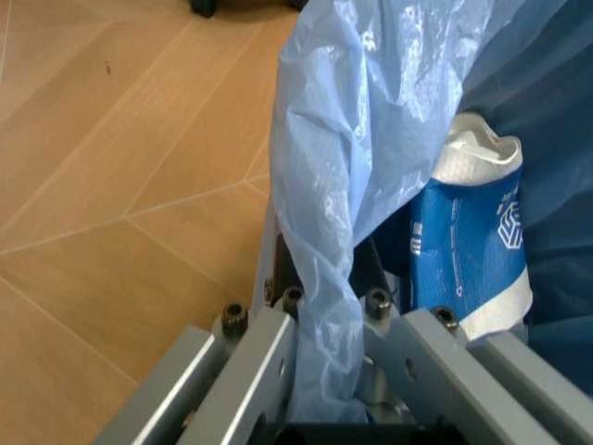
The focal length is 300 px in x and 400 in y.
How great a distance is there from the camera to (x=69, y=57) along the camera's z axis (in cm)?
61.1

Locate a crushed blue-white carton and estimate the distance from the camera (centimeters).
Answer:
[468,251], 20.2 centimeters

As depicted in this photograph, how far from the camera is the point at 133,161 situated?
53.0cm

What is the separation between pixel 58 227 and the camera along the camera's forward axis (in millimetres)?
471

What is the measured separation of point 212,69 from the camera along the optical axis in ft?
2.088

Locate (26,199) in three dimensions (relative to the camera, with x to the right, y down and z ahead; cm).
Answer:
(-43.7, -3.0, 48.4)

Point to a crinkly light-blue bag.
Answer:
(343,139)

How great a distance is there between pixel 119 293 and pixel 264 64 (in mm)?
446

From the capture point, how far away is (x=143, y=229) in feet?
1.587

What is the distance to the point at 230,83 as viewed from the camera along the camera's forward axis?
24.63 inches

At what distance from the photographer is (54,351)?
0.405m

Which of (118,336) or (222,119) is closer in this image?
(118,336)

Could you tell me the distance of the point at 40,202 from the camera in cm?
48.4

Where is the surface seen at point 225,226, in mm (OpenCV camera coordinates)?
(-115, 3, 500)

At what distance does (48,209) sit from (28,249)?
56 mm

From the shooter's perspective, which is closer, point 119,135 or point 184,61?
point 119,135

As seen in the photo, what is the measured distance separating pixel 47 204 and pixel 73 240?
0.074 m

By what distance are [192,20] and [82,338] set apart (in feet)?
1.800
